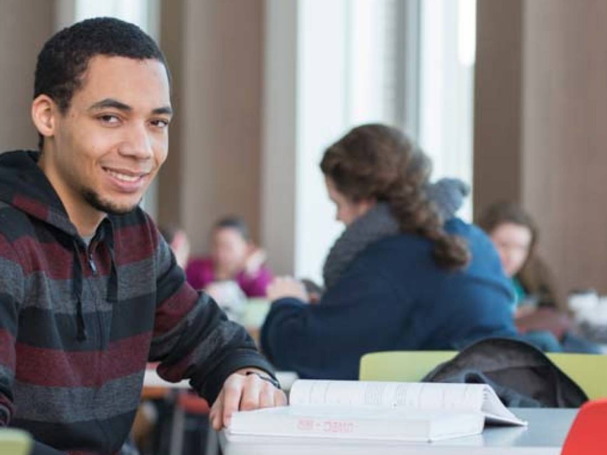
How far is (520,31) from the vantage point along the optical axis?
5.96 m

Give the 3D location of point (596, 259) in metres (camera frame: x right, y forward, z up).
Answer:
(1.07, 5.75, -0.12)

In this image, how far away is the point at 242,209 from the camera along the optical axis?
8.61 metres

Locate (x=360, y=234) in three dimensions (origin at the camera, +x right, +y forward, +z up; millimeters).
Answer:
(126, 3447, -16)

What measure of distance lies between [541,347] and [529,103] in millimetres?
2488

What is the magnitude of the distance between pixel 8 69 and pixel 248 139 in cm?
283

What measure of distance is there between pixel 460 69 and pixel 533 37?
153 cm

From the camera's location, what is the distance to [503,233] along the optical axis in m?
5.45

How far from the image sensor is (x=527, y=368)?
96.8 inches

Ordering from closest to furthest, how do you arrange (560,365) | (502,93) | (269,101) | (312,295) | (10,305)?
1. (10,305)
2. (560,365)
3. (312,295)
4. (502,93)
5. (269,101)

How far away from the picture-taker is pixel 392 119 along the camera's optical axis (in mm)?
8049

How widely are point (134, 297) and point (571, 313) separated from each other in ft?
11.1

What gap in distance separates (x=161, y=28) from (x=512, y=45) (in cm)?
348

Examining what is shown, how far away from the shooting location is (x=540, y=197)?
598 centimetres

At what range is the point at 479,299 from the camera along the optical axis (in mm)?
3391

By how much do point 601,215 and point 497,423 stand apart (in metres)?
3.99

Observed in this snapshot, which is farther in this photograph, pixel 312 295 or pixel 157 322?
pixel 312 295

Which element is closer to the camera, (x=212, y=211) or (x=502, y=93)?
(x=502, y=93)

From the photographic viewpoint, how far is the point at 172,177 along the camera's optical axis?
29.4ft

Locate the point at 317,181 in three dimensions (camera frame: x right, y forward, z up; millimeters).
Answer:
(74, 8369, 244)

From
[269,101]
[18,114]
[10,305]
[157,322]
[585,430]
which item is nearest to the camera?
[585,430]

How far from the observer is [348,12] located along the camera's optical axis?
27.3 feet

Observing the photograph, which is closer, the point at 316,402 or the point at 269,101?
the point at 316,402
